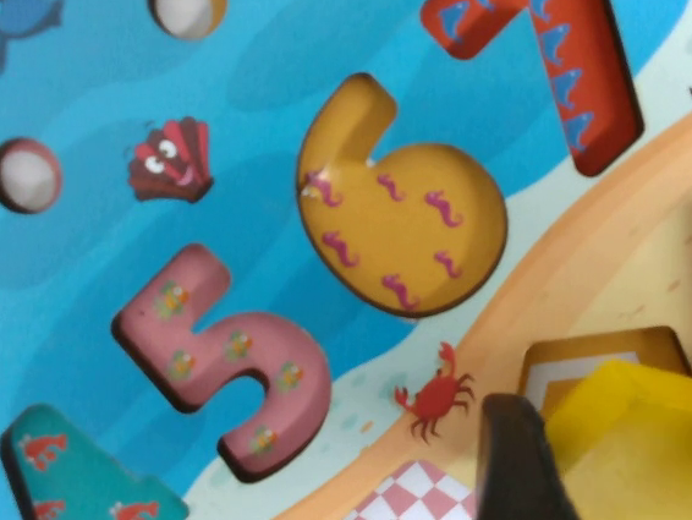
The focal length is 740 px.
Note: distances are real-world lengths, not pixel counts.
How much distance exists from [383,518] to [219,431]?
0.103 feet

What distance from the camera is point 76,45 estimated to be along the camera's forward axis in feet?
0.377

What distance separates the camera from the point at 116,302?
0.398 feet

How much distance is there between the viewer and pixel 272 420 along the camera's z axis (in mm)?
124

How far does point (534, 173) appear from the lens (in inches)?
4.51

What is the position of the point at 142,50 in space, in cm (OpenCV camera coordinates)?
(-3.1, -3.2, 11.5)

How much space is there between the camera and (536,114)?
0.113m

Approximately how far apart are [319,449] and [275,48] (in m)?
0.065

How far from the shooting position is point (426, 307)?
120mm

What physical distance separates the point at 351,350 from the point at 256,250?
0.022m

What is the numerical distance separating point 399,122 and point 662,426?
0.058m

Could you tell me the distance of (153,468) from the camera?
125 millimetres

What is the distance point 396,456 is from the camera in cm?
12.3

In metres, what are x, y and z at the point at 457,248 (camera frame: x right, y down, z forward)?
(0.018, -0.002, 0.119)

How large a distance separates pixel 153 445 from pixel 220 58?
6.4cm

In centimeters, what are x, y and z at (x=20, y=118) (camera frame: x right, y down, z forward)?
(-5.0, -2.2, 11.7)

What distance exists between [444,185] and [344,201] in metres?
0.016

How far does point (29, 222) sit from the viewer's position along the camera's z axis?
11.9 centimetres
